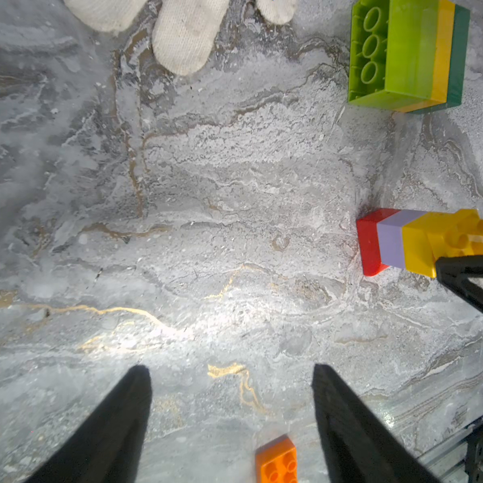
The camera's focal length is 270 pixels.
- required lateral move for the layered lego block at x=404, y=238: right
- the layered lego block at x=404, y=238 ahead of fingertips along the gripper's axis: 10.7 cm
